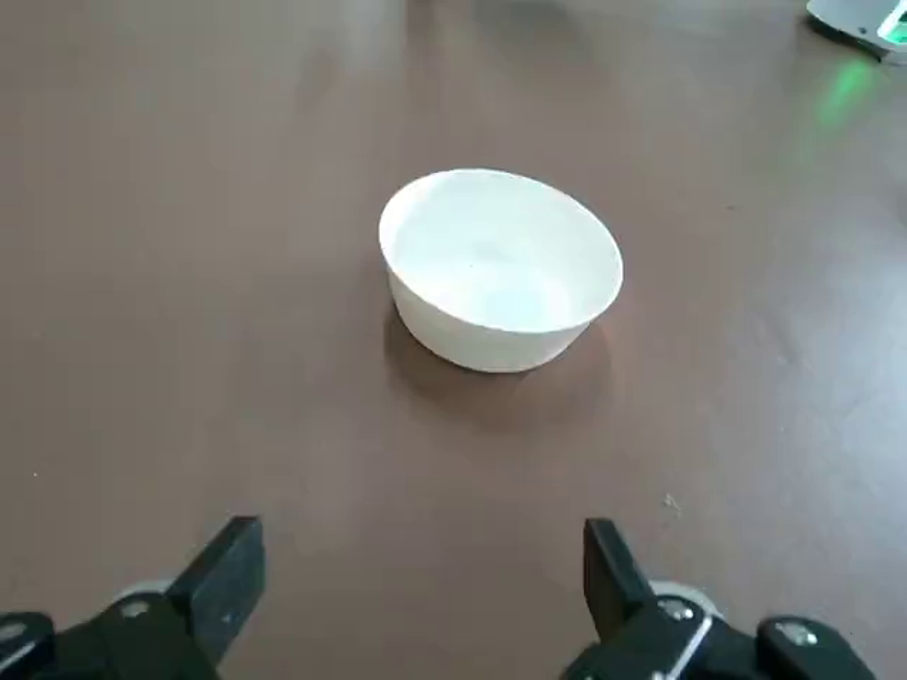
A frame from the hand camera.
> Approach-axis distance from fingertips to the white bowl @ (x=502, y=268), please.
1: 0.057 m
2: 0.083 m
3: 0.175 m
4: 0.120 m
3
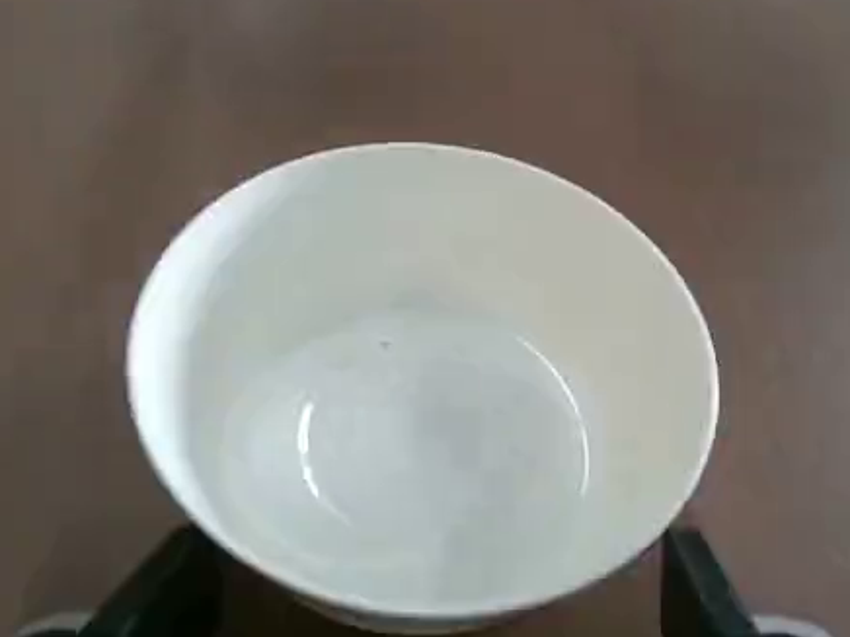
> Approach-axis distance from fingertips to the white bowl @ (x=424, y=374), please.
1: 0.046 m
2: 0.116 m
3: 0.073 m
1
